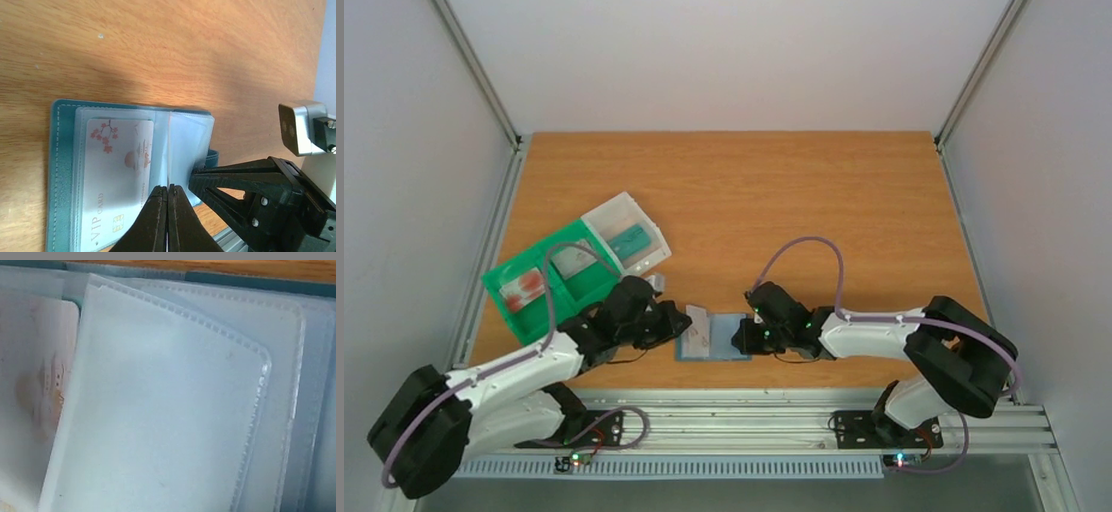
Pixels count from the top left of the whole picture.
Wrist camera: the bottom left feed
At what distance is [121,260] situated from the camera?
0.382ft

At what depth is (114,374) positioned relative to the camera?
96 millimetres

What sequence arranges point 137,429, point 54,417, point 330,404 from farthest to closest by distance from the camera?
1. point 54,417
2. point 137,429
3. point 330,404

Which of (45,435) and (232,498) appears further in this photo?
(45,435)

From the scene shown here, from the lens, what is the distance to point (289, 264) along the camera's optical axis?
0.285ft

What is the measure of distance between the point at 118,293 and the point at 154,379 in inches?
0.84

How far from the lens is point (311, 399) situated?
0.072 m

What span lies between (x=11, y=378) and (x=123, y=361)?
5.4cm

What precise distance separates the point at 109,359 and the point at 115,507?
0.035 m

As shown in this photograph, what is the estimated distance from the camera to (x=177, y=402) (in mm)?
87

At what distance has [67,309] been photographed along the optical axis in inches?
4.54

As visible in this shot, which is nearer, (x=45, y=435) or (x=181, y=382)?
(x=181, y=382)

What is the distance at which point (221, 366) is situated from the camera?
0.081 metres

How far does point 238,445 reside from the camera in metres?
0.080

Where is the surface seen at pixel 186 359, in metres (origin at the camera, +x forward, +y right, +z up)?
(0.085, 0.004, 0.005)

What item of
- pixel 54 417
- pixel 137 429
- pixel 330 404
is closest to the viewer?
pixel 330 404

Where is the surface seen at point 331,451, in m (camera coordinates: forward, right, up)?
(0.072, 0.029, -0.012)

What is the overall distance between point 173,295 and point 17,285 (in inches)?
2.38

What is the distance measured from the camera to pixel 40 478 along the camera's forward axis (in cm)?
12.8

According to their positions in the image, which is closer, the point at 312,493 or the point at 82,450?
the point at 312,493

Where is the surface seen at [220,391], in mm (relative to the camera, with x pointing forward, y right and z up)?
(81, 10, -1)

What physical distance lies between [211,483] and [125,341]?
0.036m
